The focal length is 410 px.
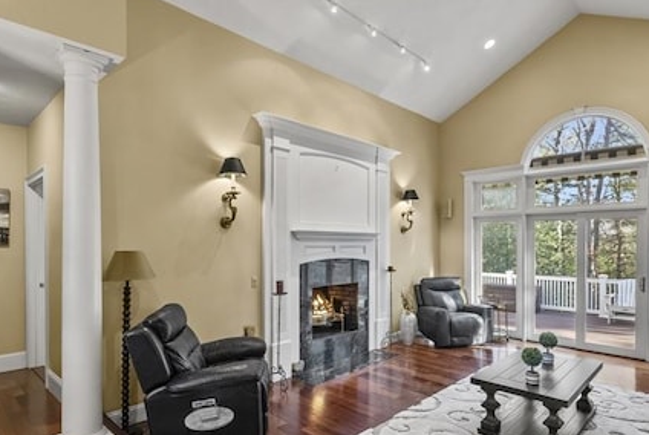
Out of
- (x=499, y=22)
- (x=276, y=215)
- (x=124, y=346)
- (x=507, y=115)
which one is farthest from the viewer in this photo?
(x=507, y=115)

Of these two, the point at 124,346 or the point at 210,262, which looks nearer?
the point at 124,346

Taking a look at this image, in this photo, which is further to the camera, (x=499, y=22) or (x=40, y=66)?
(x=499, y=22)

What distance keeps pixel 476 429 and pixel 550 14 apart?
5.49m

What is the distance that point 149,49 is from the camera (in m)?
3.90

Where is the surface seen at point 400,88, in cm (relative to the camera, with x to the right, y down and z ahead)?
(114, -190, 621)

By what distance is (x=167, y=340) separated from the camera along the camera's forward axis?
3088 mm

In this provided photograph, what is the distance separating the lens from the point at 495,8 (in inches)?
208

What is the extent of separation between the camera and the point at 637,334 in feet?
17.0

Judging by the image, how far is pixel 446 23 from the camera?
5262 millimetres

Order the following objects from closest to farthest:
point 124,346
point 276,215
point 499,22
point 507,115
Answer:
point 124,346, point 276,215, point 499,22, point 507,115

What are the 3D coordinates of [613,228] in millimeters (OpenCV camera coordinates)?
(4031, 169, 5528)

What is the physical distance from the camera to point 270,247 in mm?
4567

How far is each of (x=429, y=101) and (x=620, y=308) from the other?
4.14 m

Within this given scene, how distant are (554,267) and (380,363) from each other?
10.3 feet

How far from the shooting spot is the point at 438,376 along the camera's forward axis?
4.57 m

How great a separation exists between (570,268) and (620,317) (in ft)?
2.98

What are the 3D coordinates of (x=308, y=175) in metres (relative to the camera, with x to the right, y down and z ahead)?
(-0.18, -0.49, 5.05)

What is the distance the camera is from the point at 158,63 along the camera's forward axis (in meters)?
3.95

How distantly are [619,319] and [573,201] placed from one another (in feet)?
5.77

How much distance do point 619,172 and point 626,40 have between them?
5.68ft

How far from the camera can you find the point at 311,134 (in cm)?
499

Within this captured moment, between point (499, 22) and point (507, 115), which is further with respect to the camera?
point (507, 115)
